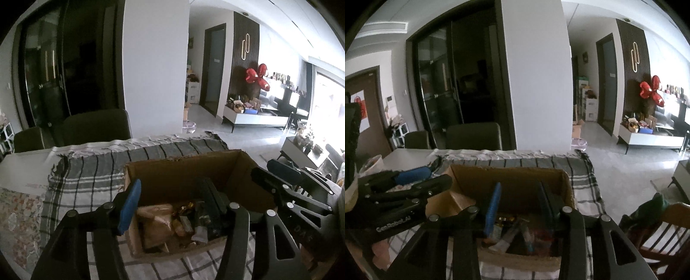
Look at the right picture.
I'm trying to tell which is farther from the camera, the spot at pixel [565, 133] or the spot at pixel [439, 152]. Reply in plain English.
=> Farther: the spot at pixel [565, 133]
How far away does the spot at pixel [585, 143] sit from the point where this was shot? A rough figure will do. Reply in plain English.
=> It's roughly 5 ft from the lens.
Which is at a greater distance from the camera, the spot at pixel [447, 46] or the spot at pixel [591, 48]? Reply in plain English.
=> The spot at pixel [591, 48] is more distant.
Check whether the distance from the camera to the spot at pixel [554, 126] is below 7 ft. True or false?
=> True.
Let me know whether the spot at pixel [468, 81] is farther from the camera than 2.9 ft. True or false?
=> True.
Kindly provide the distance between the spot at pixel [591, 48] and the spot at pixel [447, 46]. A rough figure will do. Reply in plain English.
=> They're about 11 ft apart.
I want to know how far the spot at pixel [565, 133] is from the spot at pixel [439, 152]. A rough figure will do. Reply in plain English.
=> roughly 4 ft
